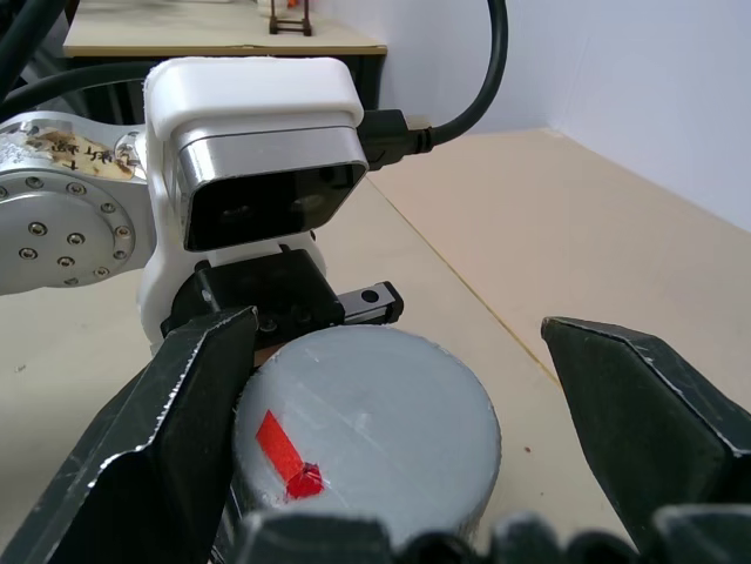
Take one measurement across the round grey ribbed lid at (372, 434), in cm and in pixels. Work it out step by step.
True size ≈ 4.5 cm
Opposite edges: (233, 448), (498, 422)
Apparent size = √((498 − 233)² + (448 − 422)²) = 266 px
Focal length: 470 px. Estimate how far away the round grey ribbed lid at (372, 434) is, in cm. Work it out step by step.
Distance = focal length × true size / apparent size = 470 × 4.5 / 266 = 8.0 cm
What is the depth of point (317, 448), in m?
0.07
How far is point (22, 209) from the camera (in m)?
0.15
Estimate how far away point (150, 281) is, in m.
0.14
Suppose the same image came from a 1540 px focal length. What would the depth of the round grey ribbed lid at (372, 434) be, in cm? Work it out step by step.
Distance = focal length × true size / apparent size = 1540 × 4.5 / 266 = 26.1 cm
